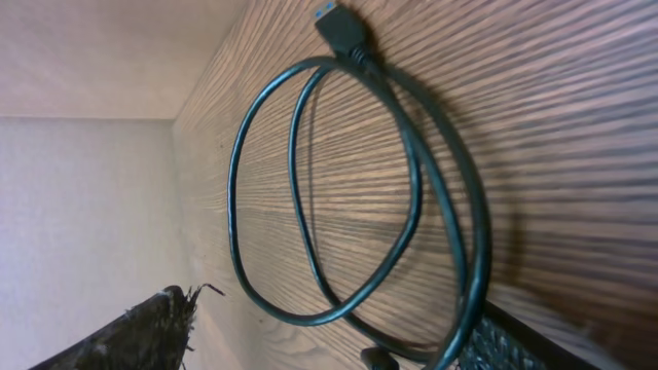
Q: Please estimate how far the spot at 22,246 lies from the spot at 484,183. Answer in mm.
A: 816 millimeters
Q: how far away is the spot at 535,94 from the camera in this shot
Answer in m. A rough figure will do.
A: 0.09 meters
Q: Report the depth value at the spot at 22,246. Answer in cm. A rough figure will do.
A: 62 centimeters
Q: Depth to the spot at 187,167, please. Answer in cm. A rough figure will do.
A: 58 centimeters
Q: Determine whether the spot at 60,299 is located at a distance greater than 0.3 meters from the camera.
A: yep
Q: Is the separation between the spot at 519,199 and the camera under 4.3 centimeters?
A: nope
